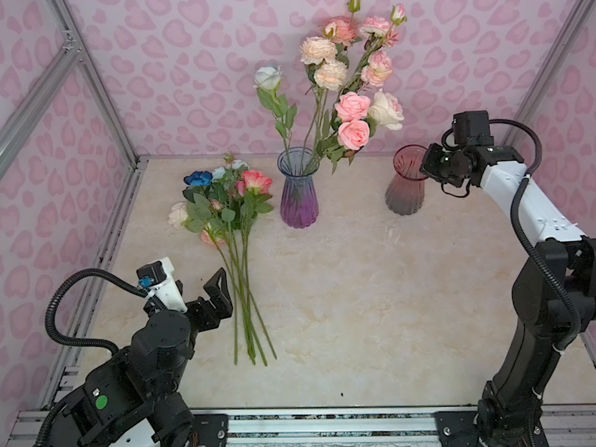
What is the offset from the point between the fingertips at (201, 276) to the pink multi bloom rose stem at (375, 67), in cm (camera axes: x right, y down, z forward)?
33.0, -39.9, 5.5
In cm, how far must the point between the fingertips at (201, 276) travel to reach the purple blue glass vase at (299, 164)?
37.9
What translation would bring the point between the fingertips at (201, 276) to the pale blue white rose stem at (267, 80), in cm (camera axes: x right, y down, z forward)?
11.0, -39.7, 13.8
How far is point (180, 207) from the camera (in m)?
1.04
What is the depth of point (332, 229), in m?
1.06
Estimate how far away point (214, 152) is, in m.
1.25
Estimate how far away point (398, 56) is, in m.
1.02
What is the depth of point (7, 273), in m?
0.76
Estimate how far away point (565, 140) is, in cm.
100.3
